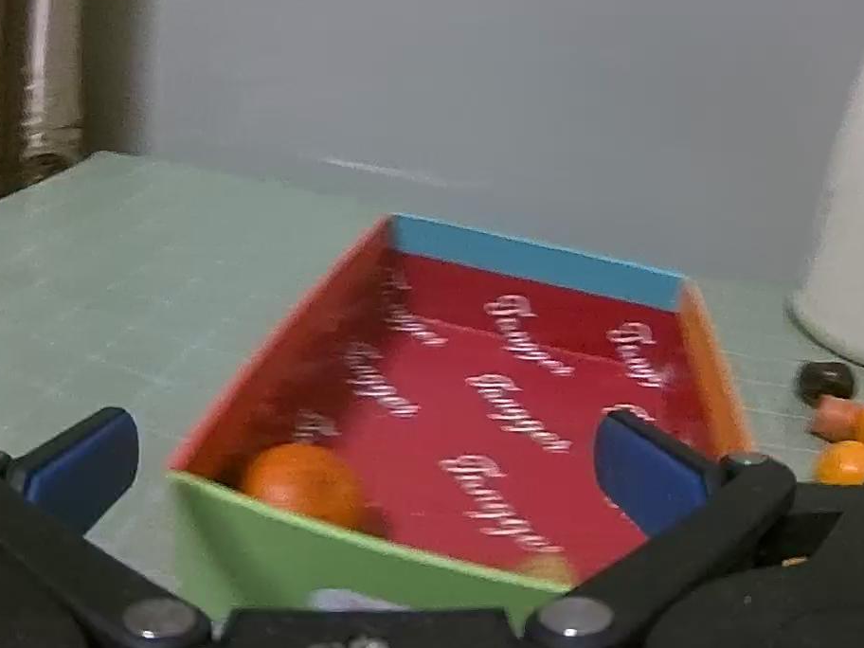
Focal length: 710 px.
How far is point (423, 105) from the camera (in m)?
0.588
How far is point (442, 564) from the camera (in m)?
0.151
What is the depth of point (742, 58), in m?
0.497
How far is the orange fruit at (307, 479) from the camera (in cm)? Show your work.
Real size ~ 3.6 cm
Endpoints: (248, 463), (362, 495)
Size in pixels = sqrt((362 - 248)**2 + (495 - 463)**2) = 118 px
Depth = focal length * real size / size in pixels = 710 * 3.6 / 118 = 21.7 cm
